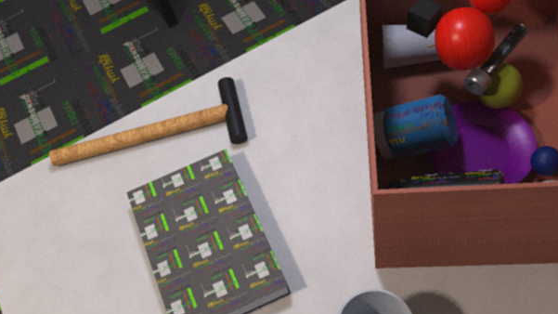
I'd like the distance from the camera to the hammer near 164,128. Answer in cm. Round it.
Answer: Around 98 centimetres.
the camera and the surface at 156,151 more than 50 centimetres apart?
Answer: Yes.
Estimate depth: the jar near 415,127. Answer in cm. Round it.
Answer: Around 85 centimetres.
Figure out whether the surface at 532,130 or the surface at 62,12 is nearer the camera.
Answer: The surface at 532,130.
